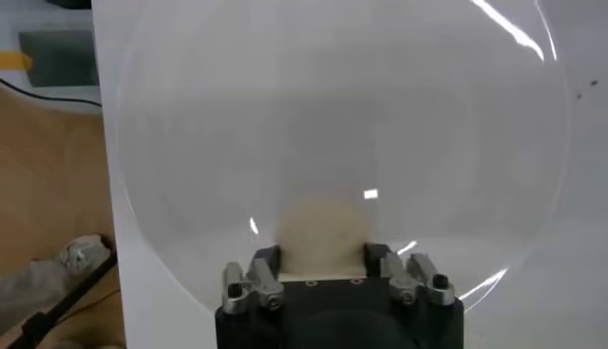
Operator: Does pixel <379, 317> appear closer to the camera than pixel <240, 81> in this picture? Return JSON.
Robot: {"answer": true}
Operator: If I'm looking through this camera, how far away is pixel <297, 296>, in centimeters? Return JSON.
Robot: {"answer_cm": 15}
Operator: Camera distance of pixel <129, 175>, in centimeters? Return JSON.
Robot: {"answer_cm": 24}
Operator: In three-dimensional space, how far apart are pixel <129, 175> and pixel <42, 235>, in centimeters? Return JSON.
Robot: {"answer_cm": 100}
